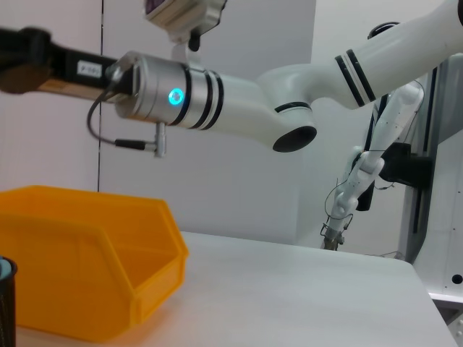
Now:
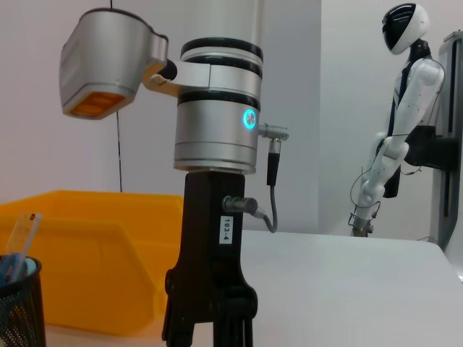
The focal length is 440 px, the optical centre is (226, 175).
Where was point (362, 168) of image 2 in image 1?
[337, 179]
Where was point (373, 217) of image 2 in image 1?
[345, 228]
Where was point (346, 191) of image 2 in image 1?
[320, 202]
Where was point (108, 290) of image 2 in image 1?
[83, 294]
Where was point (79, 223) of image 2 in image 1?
[58, 224]
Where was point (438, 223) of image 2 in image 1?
[406, 239]
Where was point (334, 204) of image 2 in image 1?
[308, 214]
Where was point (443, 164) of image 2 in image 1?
[416, 182]
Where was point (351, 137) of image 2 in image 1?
[329, 149]
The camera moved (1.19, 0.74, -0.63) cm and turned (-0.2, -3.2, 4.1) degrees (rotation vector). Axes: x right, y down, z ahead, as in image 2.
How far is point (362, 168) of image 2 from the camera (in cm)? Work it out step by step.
In image 1: (337, 179)
Lens distortion: small
Corrected for the turn = (337, 179) rotated by (0.2, 3.2, -4.1) degrees = (363, 169)
Disparity in x = 363 − 362 = 1 px, too small to triangulate
Depth ≈ 222.0 cm
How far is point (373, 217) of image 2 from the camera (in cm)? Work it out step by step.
In image 1: (345, 228)
Lens distortion: small
Corrected for the turn = (345, 228) rotated by (0.2, 3.2, -4.1) degrees = (375, 218)
Disparity in x = 375 − 373 = 2 px, too small to triangulate
Depth ≈ 202.5 cm
